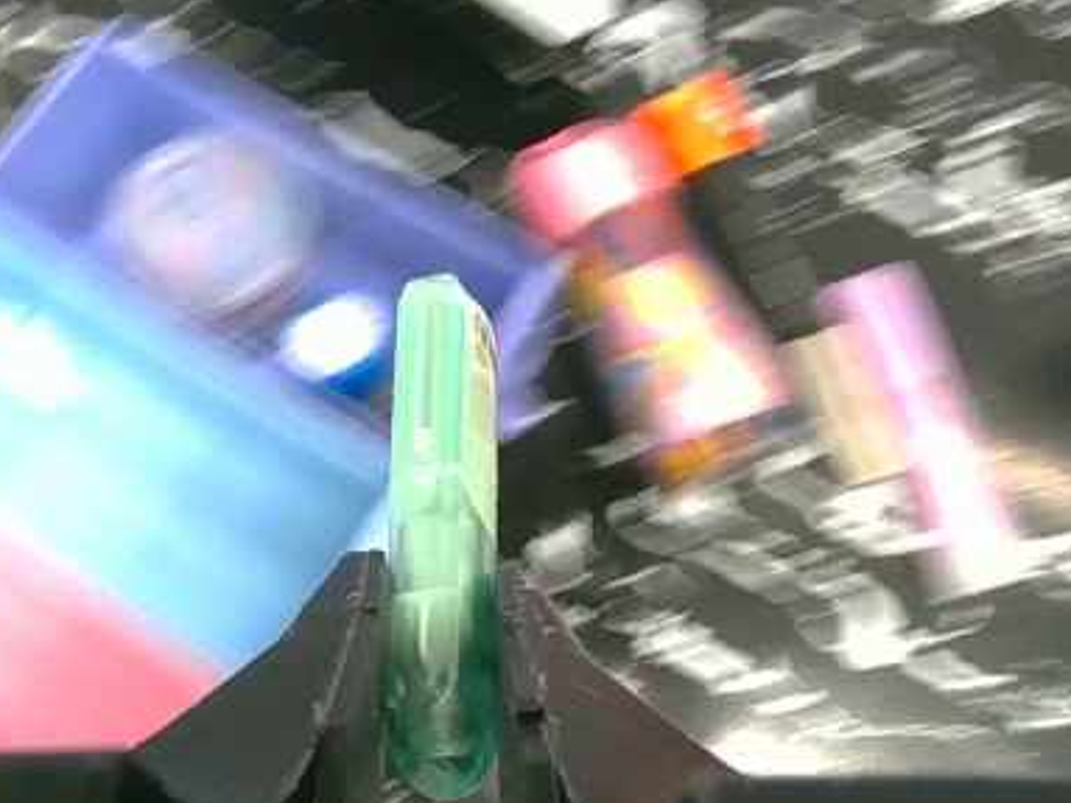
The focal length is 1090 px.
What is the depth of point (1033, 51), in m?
0.418
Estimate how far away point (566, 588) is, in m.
0.368
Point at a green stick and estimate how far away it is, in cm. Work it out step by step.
Position in the image: (437, 440)
Opposite edges: (390, 537), (496, 537)
Size in the image = 496 − 390 = 106 px
Actual size ≈ 1.4 cm
Distance = focal length × actual size / size in the image = 1090 × 1.4 / 106 = 14.4 cm
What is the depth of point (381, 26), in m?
0.421
